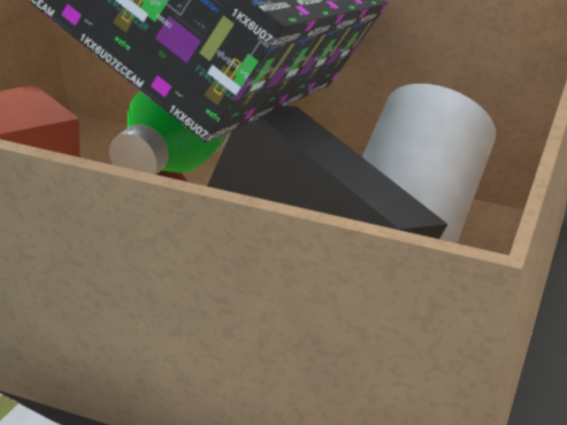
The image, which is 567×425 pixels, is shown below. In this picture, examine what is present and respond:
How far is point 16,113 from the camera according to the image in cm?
53.5

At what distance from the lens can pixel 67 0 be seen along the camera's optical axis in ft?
1.403

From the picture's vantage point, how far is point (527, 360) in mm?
552

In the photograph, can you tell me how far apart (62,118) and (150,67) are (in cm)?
12.6

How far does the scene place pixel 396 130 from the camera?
536mm

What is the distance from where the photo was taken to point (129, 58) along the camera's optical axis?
0.425 meters

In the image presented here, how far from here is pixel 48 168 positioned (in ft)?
1.384

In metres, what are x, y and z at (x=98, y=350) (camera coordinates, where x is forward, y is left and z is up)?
(0.487, 0.091, -0.068)

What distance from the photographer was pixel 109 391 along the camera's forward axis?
504mm

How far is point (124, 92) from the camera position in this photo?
72.5 centimetres

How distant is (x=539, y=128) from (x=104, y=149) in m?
0.309

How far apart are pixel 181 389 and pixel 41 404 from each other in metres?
0.098

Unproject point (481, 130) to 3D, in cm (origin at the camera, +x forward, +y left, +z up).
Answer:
(54.2, -10.9, 4.5)

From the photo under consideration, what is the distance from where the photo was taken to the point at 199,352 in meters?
0.458

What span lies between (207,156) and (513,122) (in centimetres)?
19.5

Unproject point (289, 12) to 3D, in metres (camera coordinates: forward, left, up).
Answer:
(0.424, -0.002, 0.086)
